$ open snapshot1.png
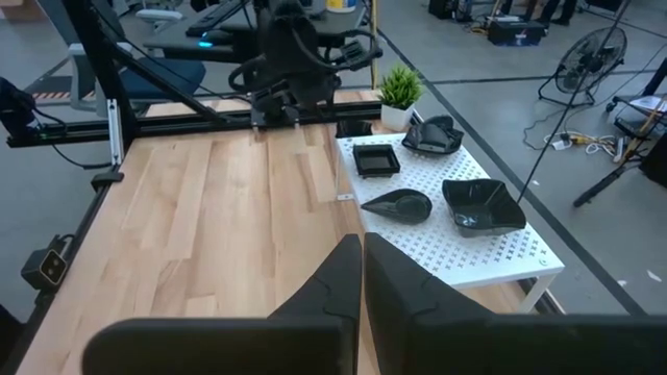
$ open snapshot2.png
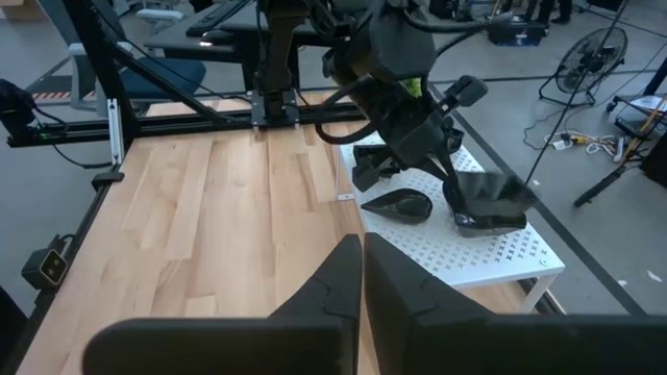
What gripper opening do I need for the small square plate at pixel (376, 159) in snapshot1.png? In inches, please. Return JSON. {"result_in": 2.6}
